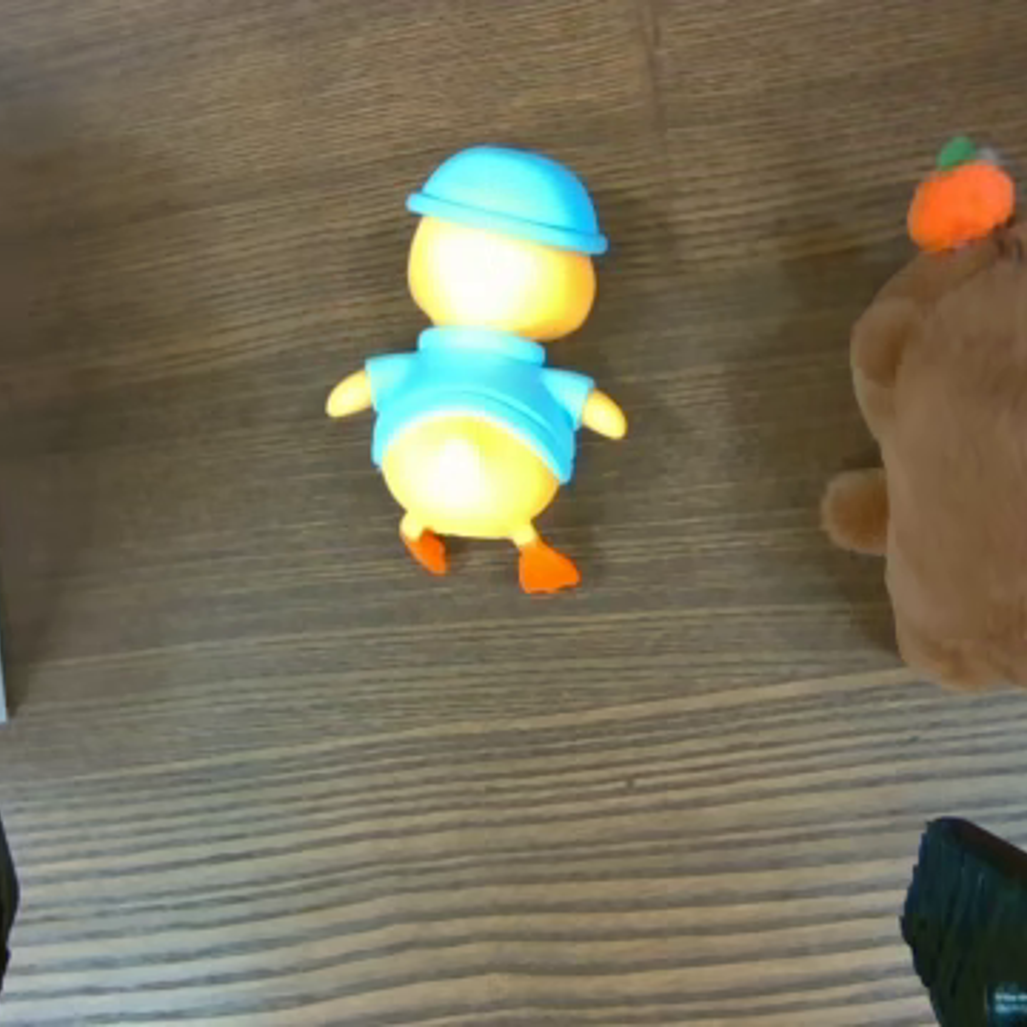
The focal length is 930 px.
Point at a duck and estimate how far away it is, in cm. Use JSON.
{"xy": [489, 412], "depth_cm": 22.6}
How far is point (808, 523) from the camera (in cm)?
26.2
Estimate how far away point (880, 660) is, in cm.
25.7
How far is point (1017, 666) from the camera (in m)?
0.200
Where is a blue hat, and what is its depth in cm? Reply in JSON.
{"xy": [500, 189], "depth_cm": 23.4}
